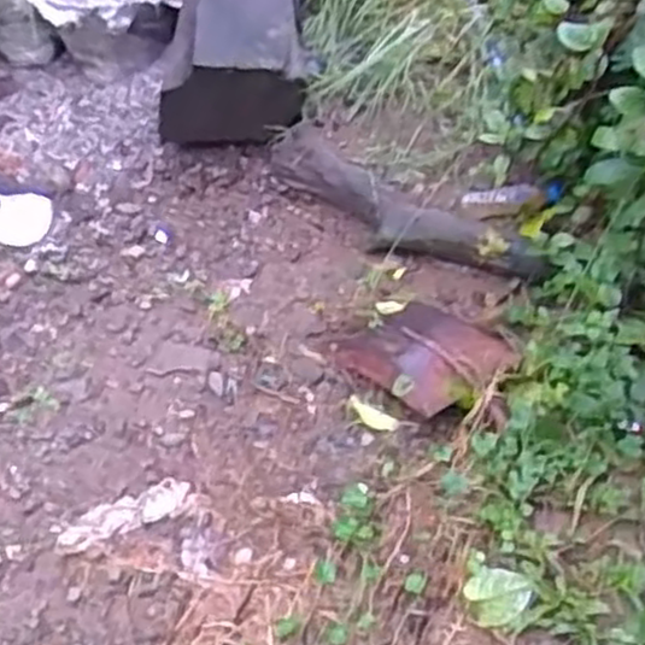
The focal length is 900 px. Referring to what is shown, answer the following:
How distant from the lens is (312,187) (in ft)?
6.00

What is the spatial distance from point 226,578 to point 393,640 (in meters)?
0.25

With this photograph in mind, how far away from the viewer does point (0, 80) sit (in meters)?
2.25

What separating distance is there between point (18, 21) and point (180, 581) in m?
1.53

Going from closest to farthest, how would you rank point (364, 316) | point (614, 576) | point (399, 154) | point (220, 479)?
point (614, 576) < point (220, 479) < point (364, 316) < point (399, 154)

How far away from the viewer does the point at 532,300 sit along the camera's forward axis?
1594 millimetres

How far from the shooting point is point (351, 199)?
1.78 m

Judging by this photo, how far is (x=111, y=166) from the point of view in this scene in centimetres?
198.2

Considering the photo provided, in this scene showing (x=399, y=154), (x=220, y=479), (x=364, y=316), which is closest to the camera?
(x=220, y=479)

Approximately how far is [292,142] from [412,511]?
0.85 metres

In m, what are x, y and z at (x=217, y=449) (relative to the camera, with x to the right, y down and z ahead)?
(-0.169, 0.203, 1.452)

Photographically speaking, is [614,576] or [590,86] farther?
[590,86]

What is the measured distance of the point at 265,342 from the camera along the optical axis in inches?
62.81

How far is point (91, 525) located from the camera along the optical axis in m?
1.38

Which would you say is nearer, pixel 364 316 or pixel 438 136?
pixel 364 316

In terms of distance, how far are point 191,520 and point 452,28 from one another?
1.28 meters

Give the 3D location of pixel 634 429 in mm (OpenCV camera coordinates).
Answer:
(471, 161, 1371)

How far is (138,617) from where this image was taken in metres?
1.28

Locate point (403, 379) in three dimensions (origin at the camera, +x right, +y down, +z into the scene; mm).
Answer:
(129, 90, 1442)

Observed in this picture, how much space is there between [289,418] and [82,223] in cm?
68.1

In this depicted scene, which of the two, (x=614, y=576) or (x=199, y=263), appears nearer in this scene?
(x=614, y=576)

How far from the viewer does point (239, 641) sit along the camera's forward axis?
1.25 meters

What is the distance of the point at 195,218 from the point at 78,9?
2.172ft
